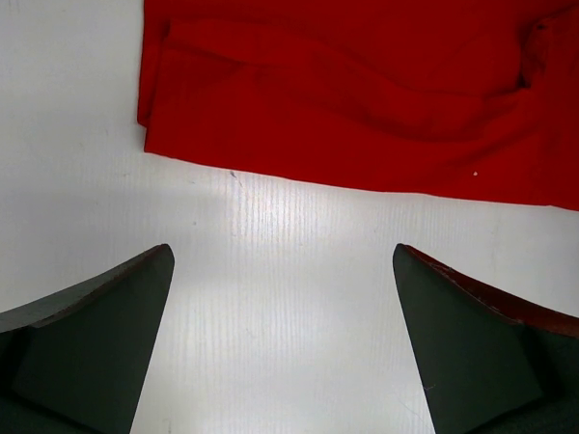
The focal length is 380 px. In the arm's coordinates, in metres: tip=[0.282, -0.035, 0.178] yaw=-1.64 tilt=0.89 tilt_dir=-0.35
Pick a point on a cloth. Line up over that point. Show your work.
Cloth: at (443, 85)
Where the gripper would land: (217, 222)
Gap right in the image ≈ 0.224 m
Gap up in the image ≈ 0.130 m
Image right, in the arm's axes = (cos(yaw), sin(yaw)) = (cos(-1.64), sin(-1.64)) = (-0.069, -0.998)
Image up, in the arm's axes = (-sin(yaw), cos(yaw)) = (0.998, -0.069)
Move = gap right · image right + gap up · image up = 0.224 · (-0.069, -0.998) + 0.130 · (0.998, -0.069) = (0.114, -0.233) m
New position = tip + move = (0.282, -0.035) + (0.114, -0.233) = (0.396, -0.268) m
Distance to move = √(0.114² + (-0.233)²) = 0.259 m
Lined up before moving (within 0.02 m)? 0.259 ≥ 0.02, so no
